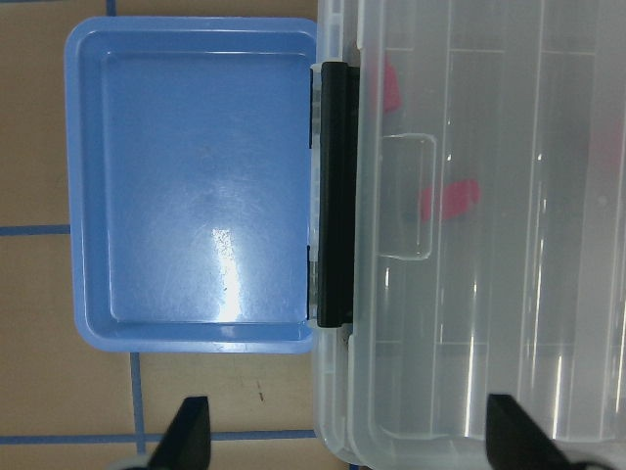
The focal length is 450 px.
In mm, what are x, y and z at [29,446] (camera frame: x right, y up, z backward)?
(-327, -241, -511)

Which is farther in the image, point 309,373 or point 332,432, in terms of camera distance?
point 309,373

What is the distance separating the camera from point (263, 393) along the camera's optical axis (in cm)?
50.3

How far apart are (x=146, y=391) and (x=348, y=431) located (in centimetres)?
27.9

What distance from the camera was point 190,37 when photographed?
1.473 ft

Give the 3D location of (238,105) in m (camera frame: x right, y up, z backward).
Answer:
(-0.082, 0.135, -0.471)

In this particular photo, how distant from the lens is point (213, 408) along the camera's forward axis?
50.5 cm

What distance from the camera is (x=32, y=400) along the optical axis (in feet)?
1.659

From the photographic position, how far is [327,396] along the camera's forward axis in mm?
323

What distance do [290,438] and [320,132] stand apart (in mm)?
361

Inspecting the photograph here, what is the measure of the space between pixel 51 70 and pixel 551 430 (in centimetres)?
58.1

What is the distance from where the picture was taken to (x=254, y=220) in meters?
0.482

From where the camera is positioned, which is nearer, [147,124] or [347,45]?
[347,45]

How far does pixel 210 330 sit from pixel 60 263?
7.04 inches

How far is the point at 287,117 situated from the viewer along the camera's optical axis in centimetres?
47.1

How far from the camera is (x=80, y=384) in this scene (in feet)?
1.650

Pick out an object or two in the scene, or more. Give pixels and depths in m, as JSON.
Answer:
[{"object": "tray", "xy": [197, 176], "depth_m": 0.478}, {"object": "latch", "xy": [333, 196], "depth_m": 0.307}]

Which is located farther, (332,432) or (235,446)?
(235,446)
